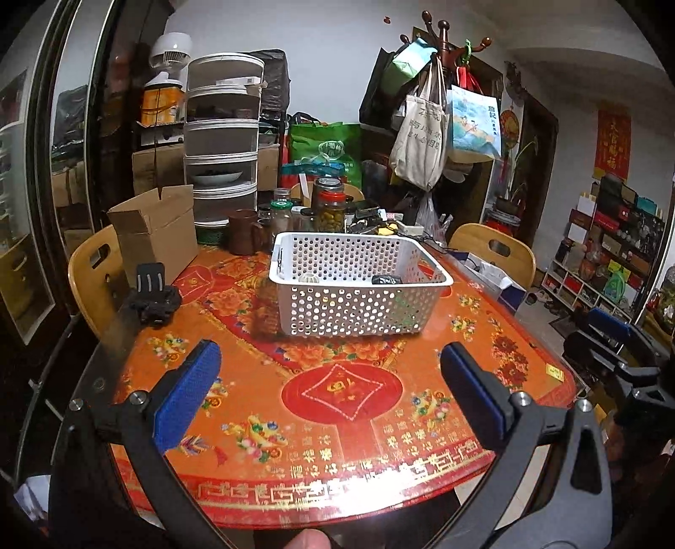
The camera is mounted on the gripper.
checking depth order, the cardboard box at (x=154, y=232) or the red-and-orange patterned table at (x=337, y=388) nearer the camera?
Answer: red-and-orange patterned table
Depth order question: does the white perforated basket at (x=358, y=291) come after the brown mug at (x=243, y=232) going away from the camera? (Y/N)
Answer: N
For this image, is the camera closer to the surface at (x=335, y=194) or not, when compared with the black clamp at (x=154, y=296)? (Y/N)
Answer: N
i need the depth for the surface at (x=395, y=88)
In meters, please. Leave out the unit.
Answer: 0.925
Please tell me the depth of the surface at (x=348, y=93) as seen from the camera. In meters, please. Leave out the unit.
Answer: 1.391
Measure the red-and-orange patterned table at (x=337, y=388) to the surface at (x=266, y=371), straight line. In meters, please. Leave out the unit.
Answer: 0.112
